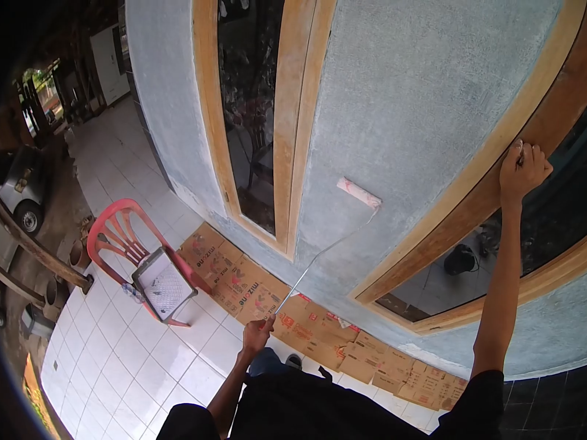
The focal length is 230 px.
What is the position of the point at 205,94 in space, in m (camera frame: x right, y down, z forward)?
(-0.321, -0.431, 0.659)

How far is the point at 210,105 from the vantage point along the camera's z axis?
0.687 meters

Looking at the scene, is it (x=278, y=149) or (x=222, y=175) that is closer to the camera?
(x=278, y=149)

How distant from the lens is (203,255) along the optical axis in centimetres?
169.3

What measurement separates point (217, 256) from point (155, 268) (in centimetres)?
58.1

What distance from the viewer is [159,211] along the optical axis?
1.945 meters

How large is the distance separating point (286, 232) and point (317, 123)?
58.9 centimetres

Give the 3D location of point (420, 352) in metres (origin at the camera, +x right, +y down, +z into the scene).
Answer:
(0.834, 0.918, 1.165)

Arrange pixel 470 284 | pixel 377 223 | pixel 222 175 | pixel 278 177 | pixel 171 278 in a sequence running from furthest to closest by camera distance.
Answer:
pixel 470 284
pixel 171 278
pixel 222 175
pixel 278 177
pixel 377 223

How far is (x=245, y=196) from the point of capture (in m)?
2.189

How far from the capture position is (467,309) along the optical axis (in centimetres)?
56.2

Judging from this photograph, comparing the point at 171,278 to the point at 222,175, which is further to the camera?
the point at 171,278

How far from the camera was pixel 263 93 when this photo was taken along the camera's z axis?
52.7 centimetres

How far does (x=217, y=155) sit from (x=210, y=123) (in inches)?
6.31

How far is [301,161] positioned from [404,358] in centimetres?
158.6

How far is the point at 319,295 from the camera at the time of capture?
4.428 ft

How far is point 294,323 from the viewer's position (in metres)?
1.461

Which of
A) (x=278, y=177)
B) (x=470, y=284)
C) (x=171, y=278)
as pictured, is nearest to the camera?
(x=278, y=177)

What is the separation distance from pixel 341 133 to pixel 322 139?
0.061 metres

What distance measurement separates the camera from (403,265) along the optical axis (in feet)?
2.124

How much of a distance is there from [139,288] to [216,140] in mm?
967

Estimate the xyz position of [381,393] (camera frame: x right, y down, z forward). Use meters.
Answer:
(0.567, 1.229, 1.142)
